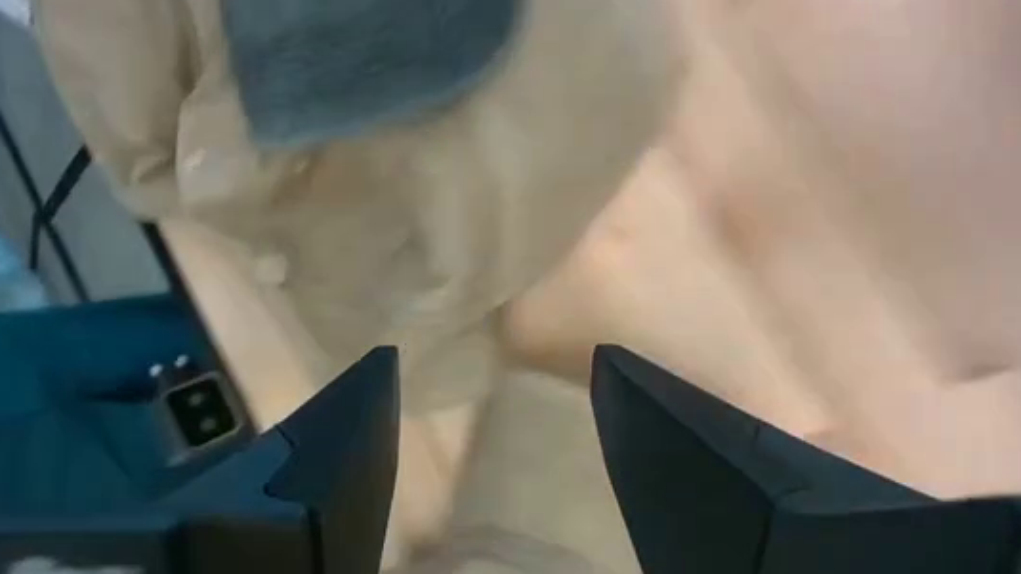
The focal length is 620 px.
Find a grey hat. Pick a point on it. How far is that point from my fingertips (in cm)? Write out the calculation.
Where the fingertips would meet: pixel (510, 383), depth ≈ 10.9 cm
Grey hat: pixel (373, 16), depth ≈ 22.0 cm
Forward = object depth - fingertip depth = 22.0 - 10.9 = 11.1 cm
Right of the fingertips ≈ -3.8 cm
Down from the fingertips ≈ -11.2 cm
Distance = √(forward² + right² + down²) = √(11.1² + (-3.8)² + (-11.2)²) = 16.2 cm
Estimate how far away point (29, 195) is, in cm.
206.1
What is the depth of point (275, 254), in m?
0.298
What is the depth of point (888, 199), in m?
0.217
